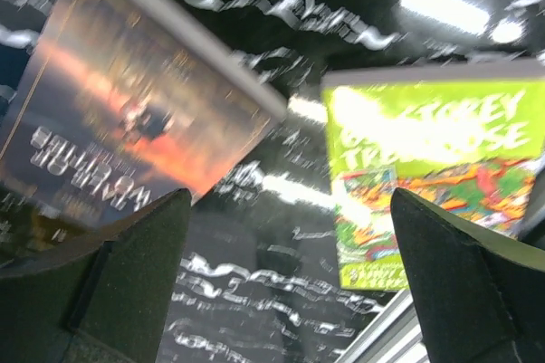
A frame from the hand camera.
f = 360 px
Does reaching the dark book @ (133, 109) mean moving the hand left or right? left
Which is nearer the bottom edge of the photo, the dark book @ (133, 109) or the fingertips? the fingertips
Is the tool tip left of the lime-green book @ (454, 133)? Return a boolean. true
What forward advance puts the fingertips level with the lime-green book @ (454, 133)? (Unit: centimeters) 6.7 cm
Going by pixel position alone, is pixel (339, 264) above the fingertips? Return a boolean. false
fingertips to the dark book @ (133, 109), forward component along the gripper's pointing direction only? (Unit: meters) 0.096 m
